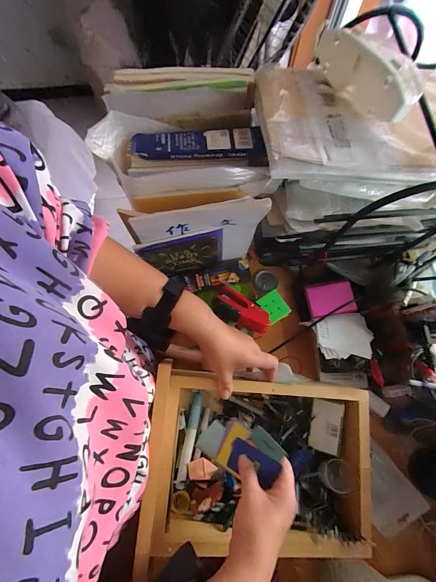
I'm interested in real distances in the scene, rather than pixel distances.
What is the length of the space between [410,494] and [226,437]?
0.374m

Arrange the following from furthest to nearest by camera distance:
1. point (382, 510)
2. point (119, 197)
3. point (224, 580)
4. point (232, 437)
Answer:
point (119, 197) > point (382, 510) > point (232, 437) > point (224, 580)

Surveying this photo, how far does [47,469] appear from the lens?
15.9 cm

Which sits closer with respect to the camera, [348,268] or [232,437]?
[232,437]

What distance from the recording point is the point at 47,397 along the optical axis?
0.163 meters

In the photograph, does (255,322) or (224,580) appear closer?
(224,580)

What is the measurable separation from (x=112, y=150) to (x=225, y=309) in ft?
1.058

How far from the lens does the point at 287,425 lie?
1.622 ft

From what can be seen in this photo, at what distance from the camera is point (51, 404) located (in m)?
0.166

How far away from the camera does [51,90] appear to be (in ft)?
6.414

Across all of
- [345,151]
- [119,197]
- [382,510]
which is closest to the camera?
[345,151]

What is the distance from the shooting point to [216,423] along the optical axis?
412 millimetres

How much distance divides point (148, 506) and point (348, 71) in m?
0.630

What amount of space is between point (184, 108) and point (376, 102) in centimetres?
26.2

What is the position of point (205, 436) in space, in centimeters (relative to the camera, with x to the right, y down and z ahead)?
(-1.8, 21.5, 41.9)

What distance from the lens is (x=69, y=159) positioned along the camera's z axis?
4.600ft

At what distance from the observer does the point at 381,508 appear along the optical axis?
19.55 inches

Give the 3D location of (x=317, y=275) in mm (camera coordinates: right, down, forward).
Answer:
(217, -35, 623)

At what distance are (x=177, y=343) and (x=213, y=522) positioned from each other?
0.301 meters

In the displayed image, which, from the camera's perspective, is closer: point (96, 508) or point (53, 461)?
point (53, 461)

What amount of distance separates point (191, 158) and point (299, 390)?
397 mm

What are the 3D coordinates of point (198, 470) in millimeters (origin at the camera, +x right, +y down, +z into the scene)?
(-33, 304, 480)

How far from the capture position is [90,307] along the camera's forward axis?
0.265 metres
